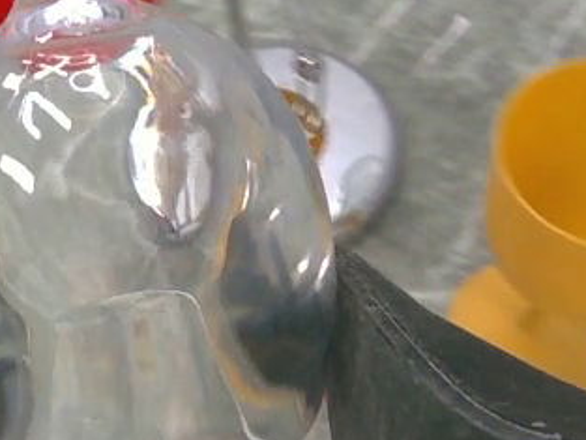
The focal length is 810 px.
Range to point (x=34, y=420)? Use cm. It's about 10.9 cm away.
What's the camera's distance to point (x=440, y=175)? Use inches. 19.0 in.
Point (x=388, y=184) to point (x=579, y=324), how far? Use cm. roughly 11.7 cm
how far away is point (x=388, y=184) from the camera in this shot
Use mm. Its depth is about 467 mm.
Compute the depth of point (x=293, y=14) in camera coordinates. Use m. I'd say 0.542 m.
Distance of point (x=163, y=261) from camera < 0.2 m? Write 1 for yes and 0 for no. 1
